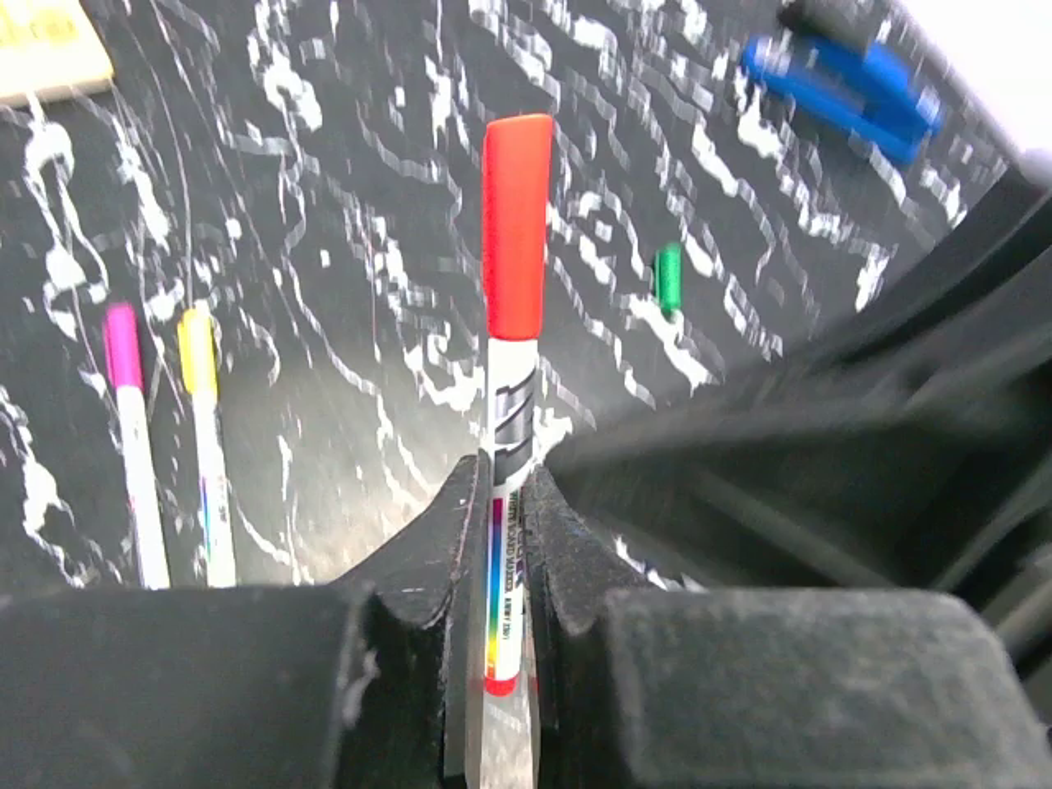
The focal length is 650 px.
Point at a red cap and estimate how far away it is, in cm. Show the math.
Position in the image: (516, 148)
Opposite edges: (506, 339), (518, 118)
Apparent span = √((518 − 506)² + (339 − 118)²) = 221 px
Physical span ≈ 4.1 cm
Depth = focal length × physical span / apparent span = 650 × 4.1 / 221 = 12.1 cm
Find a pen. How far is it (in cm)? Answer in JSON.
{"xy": [119, 332], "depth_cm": 29.1}
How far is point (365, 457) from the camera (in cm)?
30.8
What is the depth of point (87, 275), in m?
0.31
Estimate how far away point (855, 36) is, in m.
0.44
